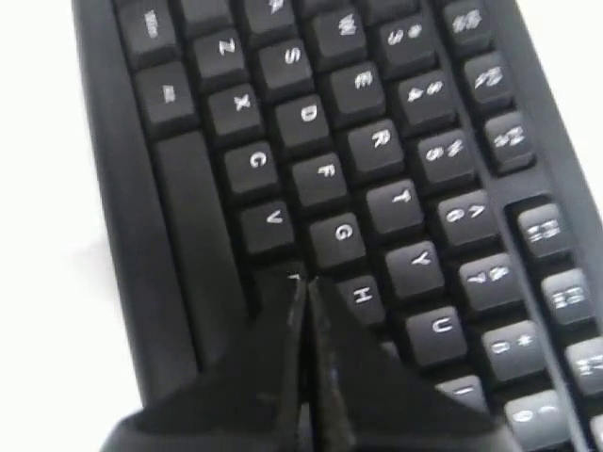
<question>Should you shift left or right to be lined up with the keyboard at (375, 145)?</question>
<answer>right</answer>
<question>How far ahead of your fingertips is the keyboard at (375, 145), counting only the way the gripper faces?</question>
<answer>3.5 centimetres</answer>
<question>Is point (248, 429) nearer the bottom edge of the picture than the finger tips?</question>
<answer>yes</answer>
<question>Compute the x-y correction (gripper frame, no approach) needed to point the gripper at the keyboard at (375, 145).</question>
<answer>right: 2.1 centimetres; up: 4.2 centimetres</answer>
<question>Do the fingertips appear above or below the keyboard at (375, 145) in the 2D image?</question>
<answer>below</answer>
